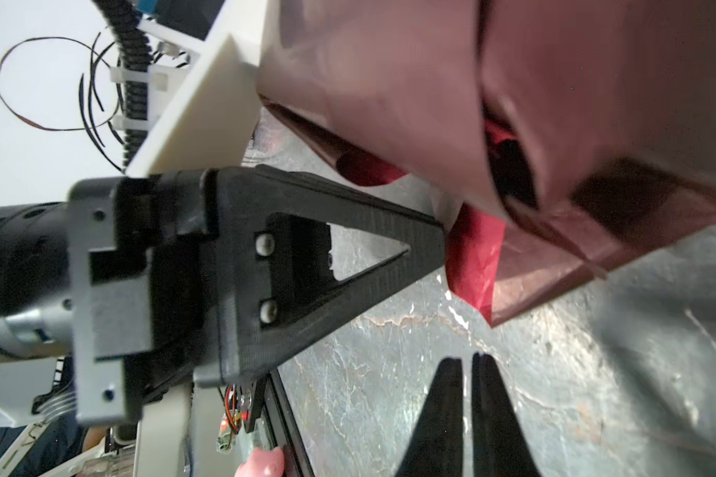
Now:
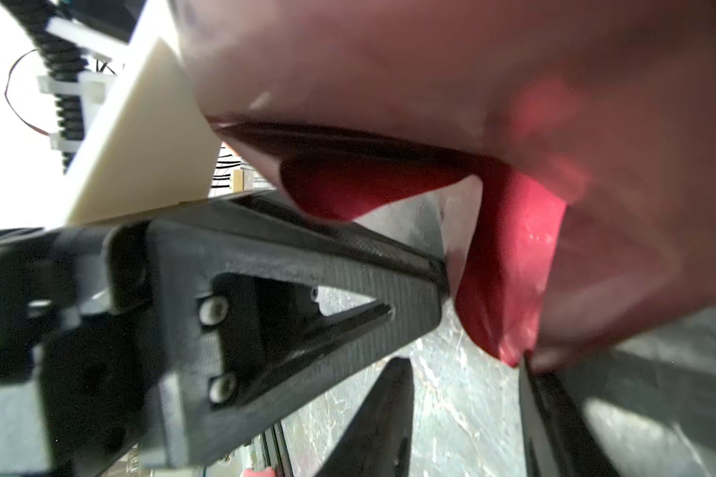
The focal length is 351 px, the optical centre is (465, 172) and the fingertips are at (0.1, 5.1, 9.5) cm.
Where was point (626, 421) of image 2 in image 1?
[643, 321]
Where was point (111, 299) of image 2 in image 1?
[204, 221]
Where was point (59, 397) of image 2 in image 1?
[158, 295]
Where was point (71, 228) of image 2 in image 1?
[166, 173]
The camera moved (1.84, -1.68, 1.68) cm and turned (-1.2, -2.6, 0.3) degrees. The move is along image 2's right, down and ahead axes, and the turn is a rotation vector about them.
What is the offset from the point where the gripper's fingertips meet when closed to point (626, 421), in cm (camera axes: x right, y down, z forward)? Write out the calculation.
In image 1: (643, 321)
Lens distortion: small
Without the rotation = (643, 321) rotated by (1.2, 2.6, -0.3) degrees = (663, 315)
Parallax in y = 315 - 421 = -106 px
Pixels from centre = 315 - 172 = 143 px
Depth = (focal length * move down - pixels from centre * move ahead) / parallax = (351 * (-1.68) - 143 * 1.68) / (-106) = (-589.68 - 240.24) / (-106) = -829.92 / (-106) = 7.8 cm
Right of the camera: about 3.6 cm
Down from the camera: about 5.2 cm
From the fingertips = (right, down, depth) - fingertips = (3.6, 5.2, 7.8) - (0.1, 5.1, 9.5) = (3.5, 0.1, -1.7) cm
Between the fingers? maybe
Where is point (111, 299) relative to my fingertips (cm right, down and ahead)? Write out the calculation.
In image 1: (204, 221)
Lens distortion: small
Without the rotation = (204, 221) rotated by (1.2, 2.6, -0.3) degrees = (229, 213)
Parallax in x = 229 - 111 = 118 px
Pixels from centre = 229 - 465 = -236 px
Depth = (focal length * move right - pixels from centre * move ahead) / parallax = (351 * 1.84 - (-236) * 1.68) / 118 = (645.84 - (-396.48)) / 118 = 1042.32 / 118 = 8.8 cm
Right of the camera: about -8.9 cm
Down from the camera: about 3.0 cm
From the fingertips = (right, down, depth) - fingertips = (-8.9, 3.0, 8.8) - (0.1, 5.1, 9.5) = (-9.0, -2.1, -0.7) cm
Between the fingers? no
